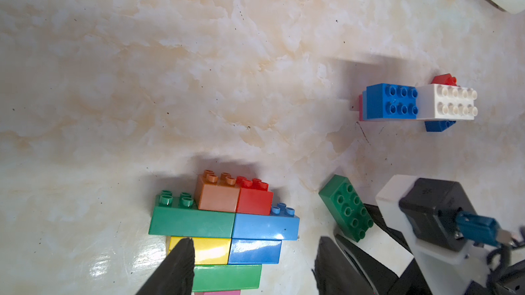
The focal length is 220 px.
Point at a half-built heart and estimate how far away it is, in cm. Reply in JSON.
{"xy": [242, 228], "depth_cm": 18.2}
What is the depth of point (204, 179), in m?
0.18
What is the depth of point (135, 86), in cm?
18.5
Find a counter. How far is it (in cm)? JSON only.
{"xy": [102, 72], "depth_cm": 17.7}
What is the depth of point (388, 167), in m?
0.29
